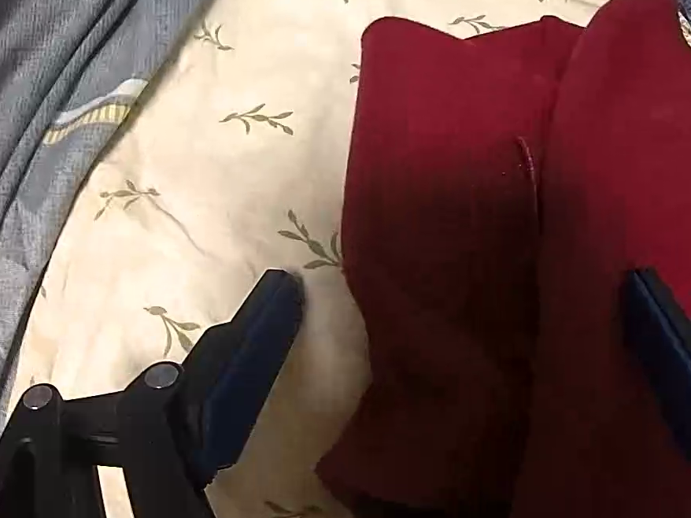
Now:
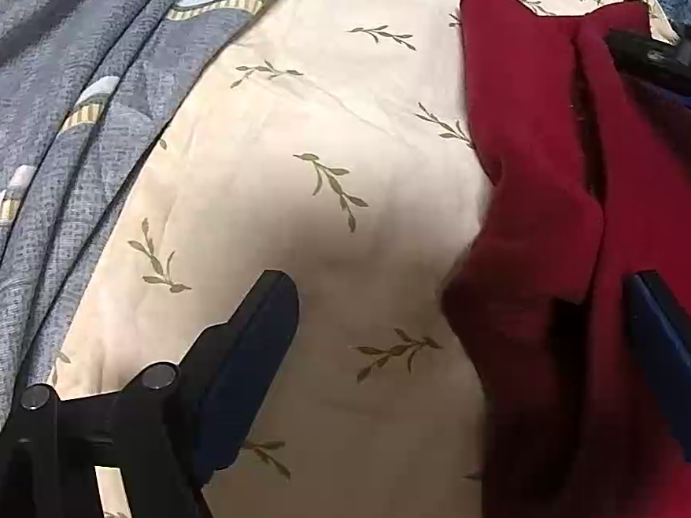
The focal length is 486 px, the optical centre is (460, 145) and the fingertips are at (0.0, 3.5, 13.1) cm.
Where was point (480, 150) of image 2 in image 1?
[352, 271]
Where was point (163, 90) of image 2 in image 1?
[33, 234]
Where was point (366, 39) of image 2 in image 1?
[238, 129]
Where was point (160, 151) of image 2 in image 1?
[41, 300]
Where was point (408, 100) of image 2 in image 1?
[274, 210]
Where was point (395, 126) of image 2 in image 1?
[250, 258]
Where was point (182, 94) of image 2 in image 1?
[54, 235]
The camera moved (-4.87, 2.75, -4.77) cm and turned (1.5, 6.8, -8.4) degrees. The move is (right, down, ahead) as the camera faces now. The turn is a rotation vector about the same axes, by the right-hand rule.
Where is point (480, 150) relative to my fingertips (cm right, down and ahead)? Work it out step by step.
In image 1: (352, 271)
Lens distortion: small
Without the rotation = (352, 271) rotated by (-1.5, -6.8, 8.4) degrees = (269, 267)
Disparity in x = 269 - 480 = -211 px
Pixels from centre = 269 - 460 = -191 px
Depth = (focal length × move right - pixels from centre × move ahead) / disparity = (486 × (-4.87) - (-191) × (-4.77)) / (-211) = (-2366.82 - 911.07) / (-211) = -3277.89 / (-211) = 15.5 cm
Right of the camera = (x - centre x) × depth / focal length = (480 - 460) × 15.5 / 486 = 0.6 cm
Down from the camera = (y - centre y) × depth / focal length = (150 - 145) × 15.5 / 486 = 0.2 cm
Offset = (right, down, depth) - fingertips = (0.6, 0.2, 15.5) - (0.0, 3.5, 13.1) = (0.6, -3.3, 2.4) cm
If I closed now, would that point be between the fingertips? no
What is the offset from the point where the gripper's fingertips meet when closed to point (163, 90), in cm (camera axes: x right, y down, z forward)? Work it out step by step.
In image 1: (33, 234)
Lens distortion: too large to triangulate
Depth by eye ≈ 13.6 cm
Right of the camera ≈ -9.6 cm
Down from the camera ≈ -1.8 cm
Offset = (right, down, depth) - fingertips = (-9.6, -1.8, 13.6) - (0.0, 3.5, 13.1) = (-9.6, -5.3, 0.5) cm
If I closed now, would that point be between the fingertips? no
